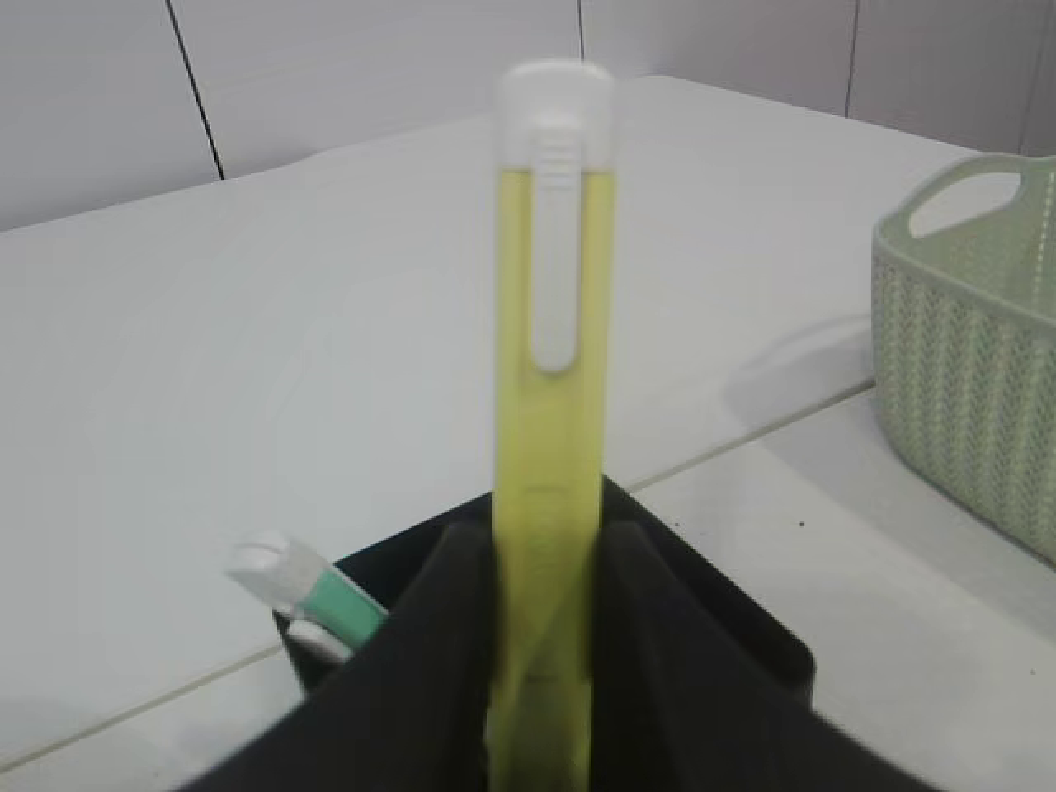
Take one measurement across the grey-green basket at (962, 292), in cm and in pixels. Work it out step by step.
Actual span ~ 13.4 cm
Opposite edges: (964, 162), (964, 504)
Span in pixels = 504 - 162 = 342 px
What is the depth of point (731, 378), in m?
0.39
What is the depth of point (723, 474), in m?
0.34
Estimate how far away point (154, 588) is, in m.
0.31
